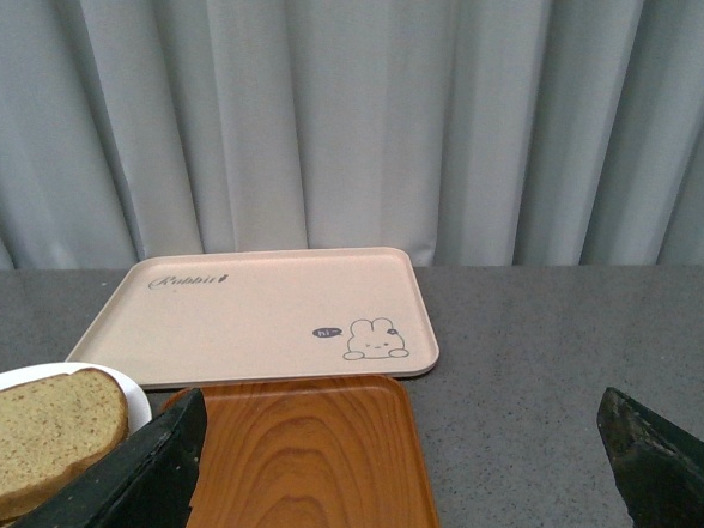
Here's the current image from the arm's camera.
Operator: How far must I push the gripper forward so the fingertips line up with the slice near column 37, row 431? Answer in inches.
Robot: 6.2 in
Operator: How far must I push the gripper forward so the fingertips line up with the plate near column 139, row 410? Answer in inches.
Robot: 8.4 in
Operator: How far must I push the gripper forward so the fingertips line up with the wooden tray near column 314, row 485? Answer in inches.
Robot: 6.5 in
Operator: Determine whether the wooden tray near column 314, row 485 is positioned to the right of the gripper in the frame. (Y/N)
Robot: N
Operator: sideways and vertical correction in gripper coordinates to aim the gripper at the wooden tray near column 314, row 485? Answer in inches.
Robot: left by 1.5 in, down by 9.4 in
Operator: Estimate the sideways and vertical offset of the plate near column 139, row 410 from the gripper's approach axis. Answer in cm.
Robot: left by 18.6 cm, down by 21.0 cm
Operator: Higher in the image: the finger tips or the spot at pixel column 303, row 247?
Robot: the spot at pixel column 303, row 247
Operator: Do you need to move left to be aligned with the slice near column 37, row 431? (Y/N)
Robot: Y
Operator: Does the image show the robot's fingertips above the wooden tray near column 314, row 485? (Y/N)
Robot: Y
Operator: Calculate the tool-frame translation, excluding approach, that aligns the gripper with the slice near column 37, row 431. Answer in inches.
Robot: left by 8.9 in, down by 7.0 in
